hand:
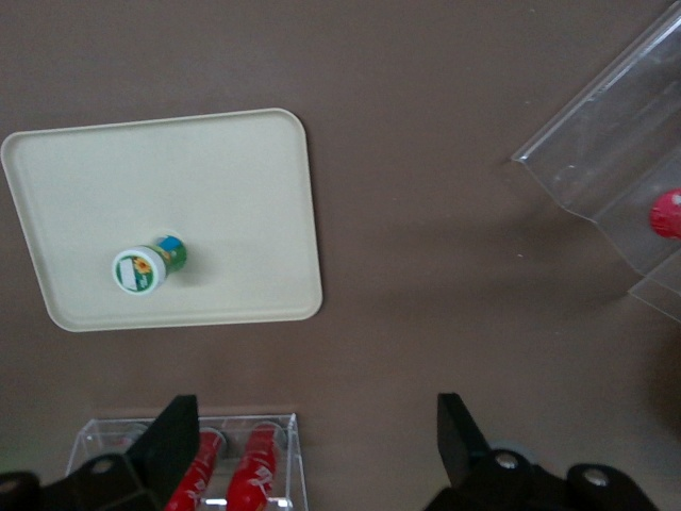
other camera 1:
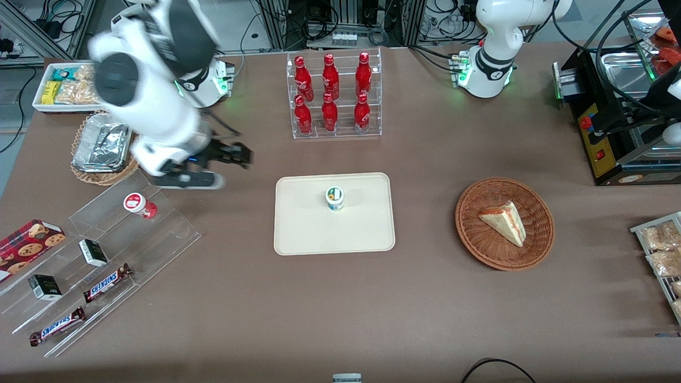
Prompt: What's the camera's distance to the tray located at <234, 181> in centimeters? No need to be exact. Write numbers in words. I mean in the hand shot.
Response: fifty-one centimetres

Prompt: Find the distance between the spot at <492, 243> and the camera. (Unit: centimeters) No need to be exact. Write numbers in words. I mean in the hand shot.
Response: fifty-one centimetres

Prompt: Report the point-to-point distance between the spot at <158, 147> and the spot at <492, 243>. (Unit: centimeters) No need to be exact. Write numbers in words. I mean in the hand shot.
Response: forty-three centimetres

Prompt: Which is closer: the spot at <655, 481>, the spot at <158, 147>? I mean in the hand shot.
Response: the spot at <158, 147>

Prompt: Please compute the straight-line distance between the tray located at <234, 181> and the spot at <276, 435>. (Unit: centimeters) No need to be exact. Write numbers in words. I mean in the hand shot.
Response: thirty-five centimetres

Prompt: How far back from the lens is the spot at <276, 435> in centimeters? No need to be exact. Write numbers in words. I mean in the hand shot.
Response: fifty-seven centimetres

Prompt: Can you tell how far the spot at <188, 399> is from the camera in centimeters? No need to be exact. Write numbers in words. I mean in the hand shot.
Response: fourteen centimetres

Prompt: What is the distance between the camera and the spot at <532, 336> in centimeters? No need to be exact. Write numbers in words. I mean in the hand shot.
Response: fifty-five centimetres

